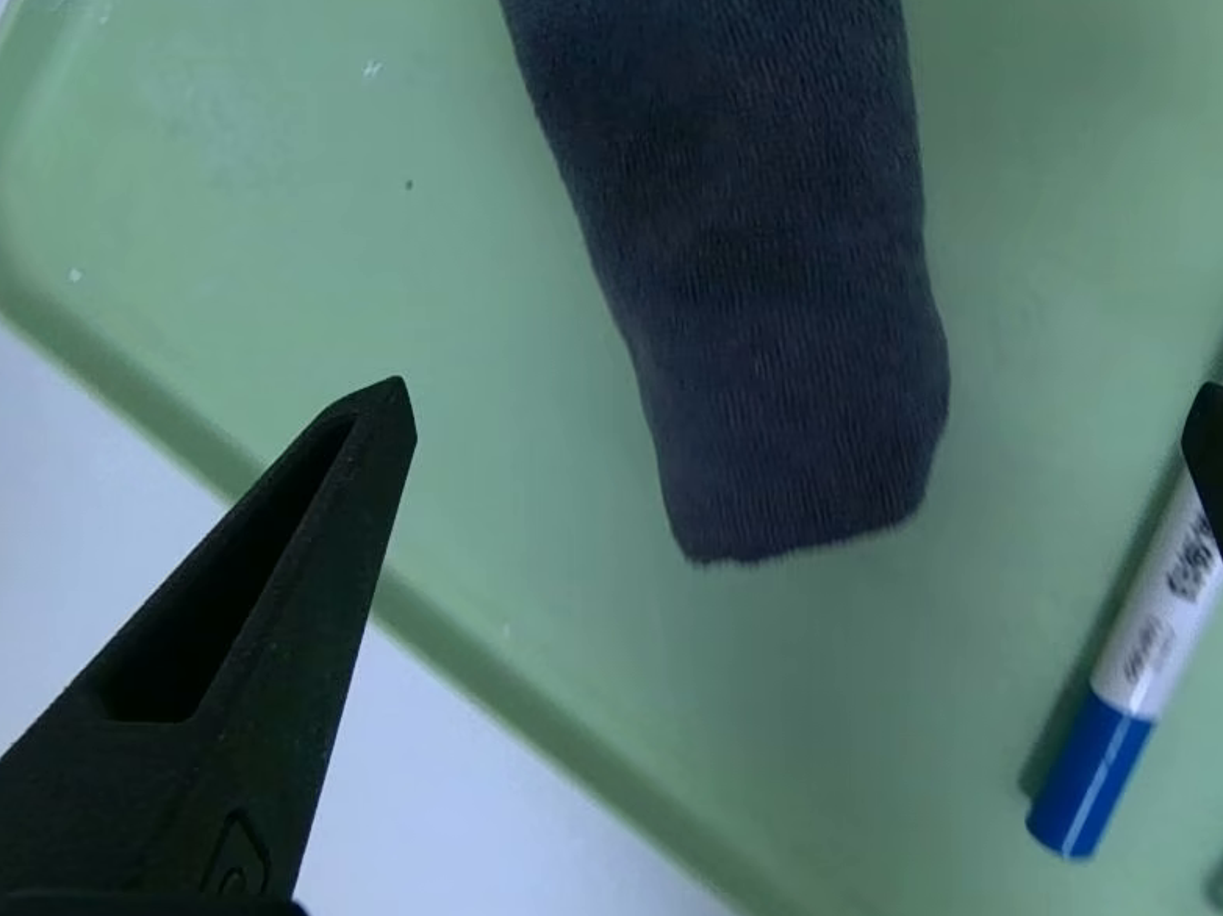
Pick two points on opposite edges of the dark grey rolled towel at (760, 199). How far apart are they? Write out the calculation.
True size ≈ 6.2 cm
Edge pixels: (583, 242), (920, 161)
Apparent size = sqrt((920 - 583)^2 + (242 - 161)^2) = 347 px
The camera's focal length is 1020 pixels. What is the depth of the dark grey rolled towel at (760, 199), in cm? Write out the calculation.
Distance from the camera = focal length * true size / apparent size = 1020 * 6.2 / 347 = 18.2 cm
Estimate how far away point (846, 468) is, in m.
0.18
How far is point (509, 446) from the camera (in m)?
0.24
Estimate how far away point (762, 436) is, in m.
0.18
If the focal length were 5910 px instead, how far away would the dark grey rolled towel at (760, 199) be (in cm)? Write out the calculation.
Distance from the camera = focal length * true size / apparent size = 5910 * 6.2 / 347 = 105.6 cm
